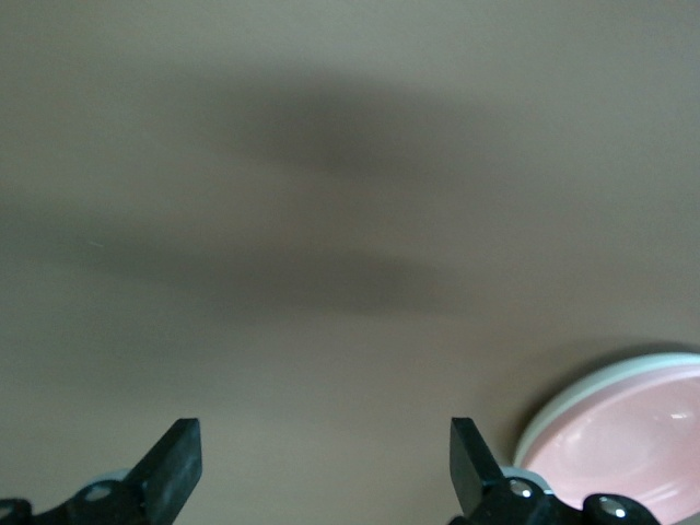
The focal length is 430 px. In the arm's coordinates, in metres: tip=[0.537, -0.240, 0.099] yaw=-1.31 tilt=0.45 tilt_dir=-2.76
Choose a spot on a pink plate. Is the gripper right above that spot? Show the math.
Pink plate: pixel (620, 432)
Going straight down, the gripper lands at: (324, 289)
Error right in the image ≈ 0.206 m
Error up in the image ≈ -0.123 m
Image right, in the arm's axes = (cos(yaw), sin(yaw)) = (cos(-1.31), sin(-1.31)) = (0.258, -0.966)
Image up, in the arm's axes = (-sin(yaw), cos(yaw)) = (0.966, 0.258)
Move = error right · image right + error up · image up = 0.206 · (0.258, -0.966) + (-0.123) · (0.966, 0.258) = (-0.066, -0.231) m
New position = tip + move = (0.537, -0.240) + (-0.066, -0.231) = (0.471, -0.471) m
Distance to move = √((-0.066)² + (-0.231)²) = 0.240 m
Lined up (within 0.02 m)? 0.240 ≥ 0.02, so no
